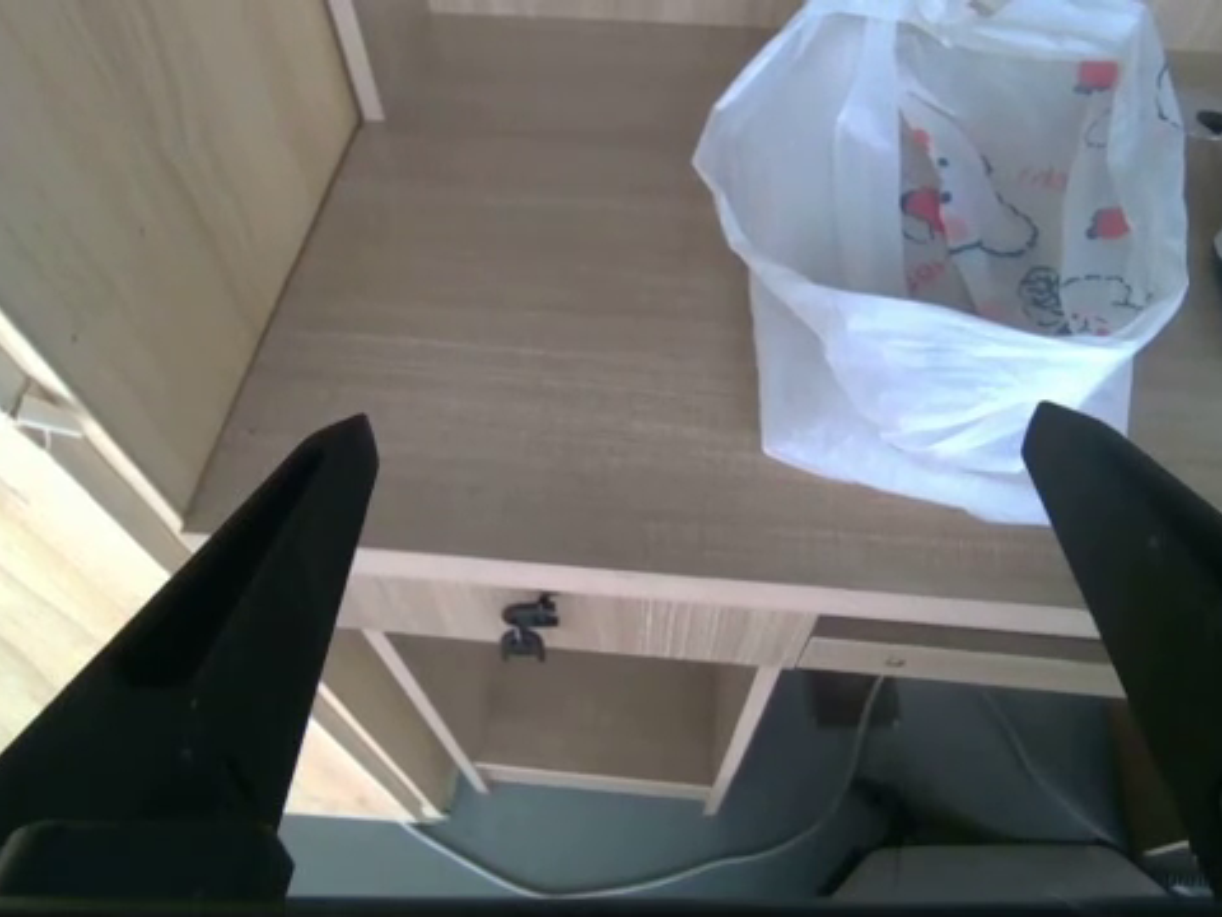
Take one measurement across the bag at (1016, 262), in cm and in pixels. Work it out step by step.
Physical size ≈ 19.1 cm
Endpoints: (744, 262), (1185, 262)
Apparent size = 1185 - 744 = 441 px
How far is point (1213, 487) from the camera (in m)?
0.40
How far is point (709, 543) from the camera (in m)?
0.39
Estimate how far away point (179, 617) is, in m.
0.09
